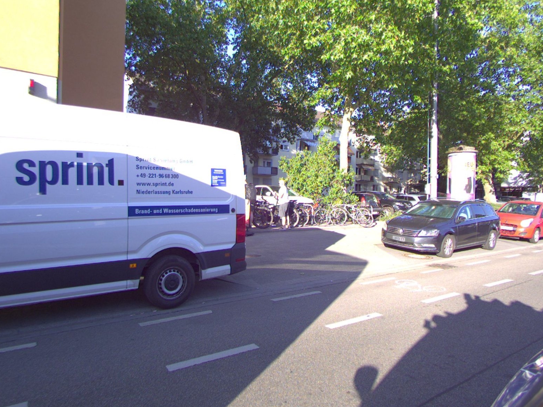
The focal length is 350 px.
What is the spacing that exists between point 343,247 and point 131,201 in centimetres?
652

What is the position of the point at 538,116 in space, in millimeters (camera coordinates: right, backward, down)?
(17027, -22945, -5344)

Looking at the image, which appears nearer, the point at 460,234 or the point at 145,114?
the point at 145,114

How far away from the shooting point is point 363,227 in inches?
553

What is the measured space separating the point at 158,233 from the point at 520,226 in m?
13.4

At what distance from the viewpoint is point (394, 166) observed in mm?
54071

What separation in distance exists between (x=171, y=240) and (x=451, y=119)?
22944 millimetres

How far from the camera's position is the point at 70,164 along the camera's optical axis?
3921 millimetres

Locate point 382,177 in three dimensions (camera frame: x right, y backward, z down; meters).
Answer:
(20.38, -64.82, -4.68)

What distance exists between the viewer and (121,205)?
4253mm

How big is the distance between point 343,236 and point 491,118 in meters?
21.8

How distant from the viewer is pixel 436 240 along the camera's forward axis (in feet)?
29.8

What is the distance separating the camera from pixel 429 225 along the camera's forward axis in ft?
30.3

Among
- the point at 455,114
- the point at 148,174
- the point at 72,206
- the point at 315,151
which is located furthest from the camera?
the point at 455,114

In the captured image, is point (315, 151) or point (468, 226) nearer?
point (468, 226)

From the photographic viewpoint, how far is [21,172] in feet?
12.0

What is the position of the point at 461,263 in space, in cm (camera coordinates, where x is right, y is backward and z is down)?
(445, -840, 136)

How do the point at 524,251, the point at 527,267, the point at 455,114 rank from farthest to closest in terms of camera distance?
the point at 455,114 → the point at 524,251 → the point at 527,267

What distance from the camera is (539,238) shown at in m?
13.0

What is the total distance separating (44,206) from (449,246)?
9.26 m

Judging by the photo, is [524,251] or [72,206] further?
[524,251]

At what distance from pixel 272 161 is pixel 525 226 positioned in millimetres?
38637

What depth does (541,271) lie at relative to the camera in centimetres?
763
